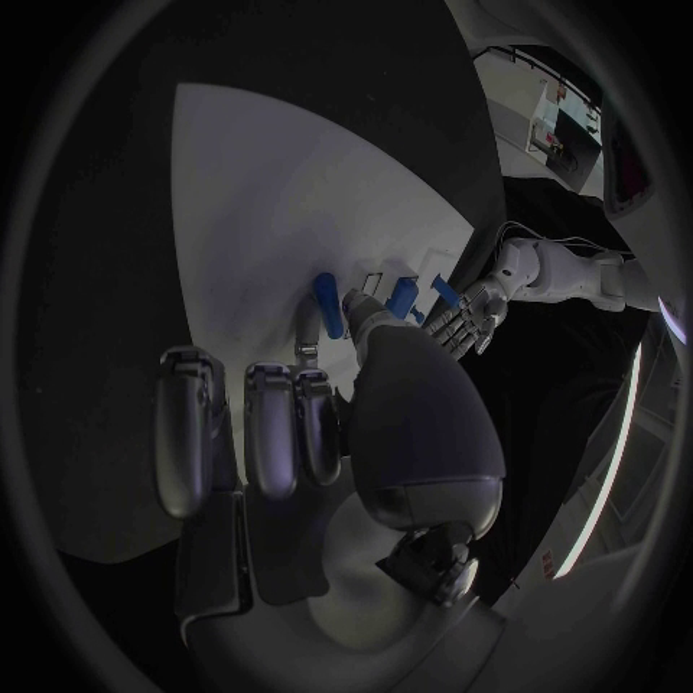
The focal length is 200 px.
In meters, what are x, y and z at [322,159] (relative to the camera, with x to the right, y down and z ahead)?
(-0.009, -0.071, 0.076)

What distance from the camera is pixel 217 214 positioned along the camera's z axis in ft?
0.204

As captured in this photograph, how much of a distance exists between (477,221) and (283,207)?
0.344 meters

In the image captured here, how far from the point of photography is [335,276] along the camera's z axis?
0.434ft

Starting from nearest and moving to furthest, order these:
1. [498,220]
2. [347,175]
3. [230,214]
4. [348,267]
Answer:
[230,214] → [347,175] → [348,267] → [498,220]

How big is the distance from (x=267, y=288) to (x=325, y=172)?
0.057 metres

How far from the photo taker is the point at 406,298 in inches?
6.25

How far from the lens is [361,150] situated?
84mm

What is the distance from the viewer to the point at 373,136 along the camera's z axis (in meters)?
0.083

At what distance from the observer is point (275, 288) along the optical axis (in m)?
0.105

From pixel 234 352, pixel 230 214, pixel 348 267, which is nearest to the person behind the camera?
pixel 230 214

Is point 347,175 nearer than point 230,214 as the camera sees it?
No

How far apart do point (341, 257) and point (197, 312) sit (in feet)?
0.297

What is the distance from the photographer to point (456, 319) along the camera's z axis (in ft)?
1.174

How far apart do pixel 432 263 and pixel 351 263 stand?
13.8 cm

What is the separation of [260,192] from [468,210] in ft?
0.910

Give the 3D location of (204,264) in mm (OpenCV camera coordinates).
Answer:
(-60, -28, 70)

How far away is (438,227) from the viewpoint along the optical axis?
0.185 metres

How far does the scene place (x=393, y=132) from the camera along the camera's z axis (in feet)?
0.287

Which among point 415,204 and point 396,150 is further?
point 415,204

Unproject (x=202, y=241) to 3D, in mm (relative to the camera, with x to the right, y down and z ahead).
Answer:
(-57, -35, 64)

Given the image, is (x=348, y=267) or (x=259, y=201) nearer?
(x=259, y=201)

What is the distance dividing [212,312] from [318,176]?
75mm
